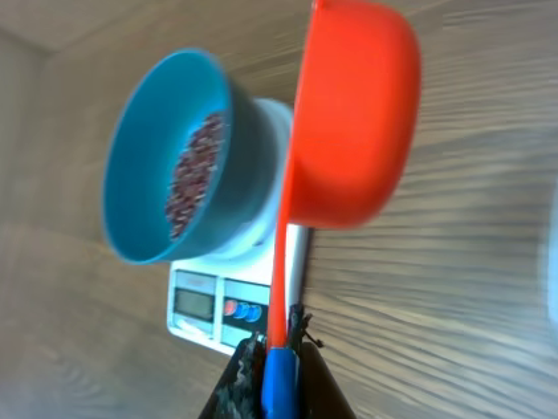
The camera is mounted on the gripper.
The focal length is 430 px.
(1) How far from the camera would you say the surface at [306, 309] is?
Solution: 13.1 inches
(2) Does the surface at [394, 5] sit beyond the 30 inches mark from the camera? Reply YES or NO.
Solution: NO
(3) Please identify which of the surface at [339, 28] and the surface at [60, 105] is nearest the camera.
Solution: The surface at [339, 28]
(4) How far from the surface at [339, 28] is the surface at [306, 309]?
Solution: 10.1 inches
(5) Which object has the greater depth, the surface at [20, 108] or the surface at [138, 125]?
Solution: The surface at [20, 108]
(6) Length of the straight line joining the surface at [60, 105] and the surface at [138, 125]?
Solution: 21.7 inches
